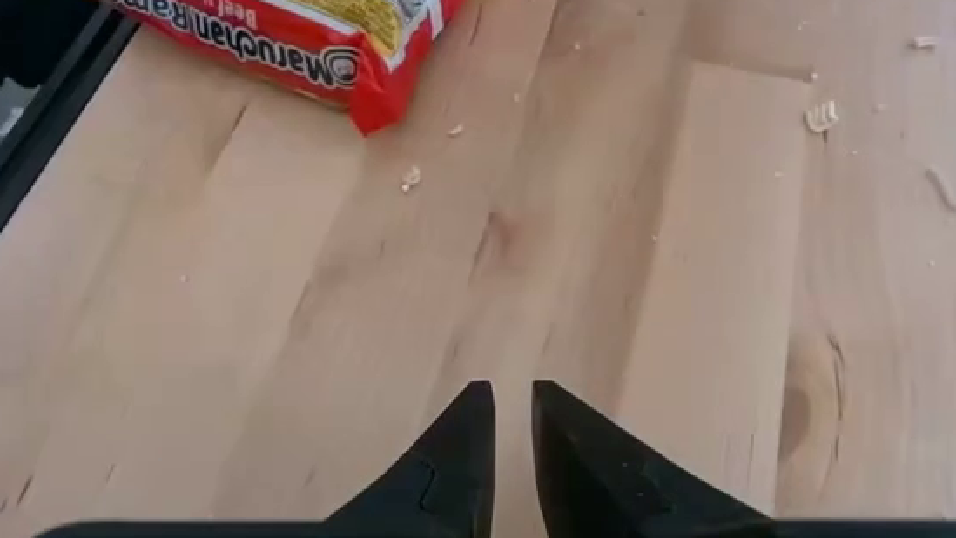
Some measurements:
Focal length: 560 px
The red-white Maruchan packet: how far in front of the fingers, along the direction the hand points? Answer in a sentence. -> It's 8.8 centimeters.
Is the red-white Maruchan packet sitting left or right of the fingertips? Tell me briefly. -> left
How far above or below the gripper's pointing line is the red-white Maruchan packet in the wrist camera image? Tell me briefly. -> Roughly 7.1 centimeters up.
